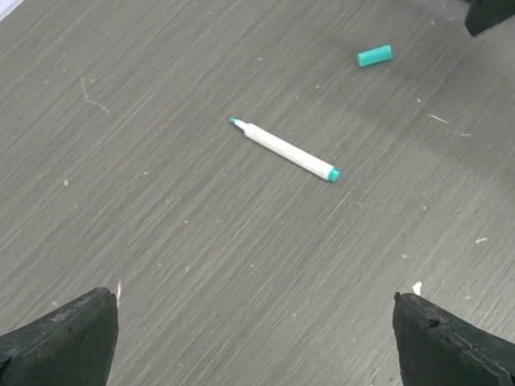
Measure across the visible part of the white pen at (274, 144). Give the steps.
Physical size: about 11.0 cm
Endpoints: (230, 121), (337, 177)
Size in pixels = sqrt((337 - 230)^2 + (177 - 121)^2) = 121 px
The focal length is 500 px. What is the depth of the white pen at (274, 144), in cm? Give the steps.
Distance from the camera = focal length * physical size / size in pixels = 500 * 11.0 / 121 = 45.5 cm
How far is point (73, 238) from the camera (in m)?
0.432
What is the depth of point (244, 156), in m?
0.438
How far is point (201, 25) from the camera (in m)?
0.493
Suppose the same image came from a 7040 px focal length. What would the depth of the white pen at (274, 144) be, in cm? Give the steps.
Distance from the camera = focal length * physical size / size in pixels = 7040 * 11.0 / 121 = 640.0 cm
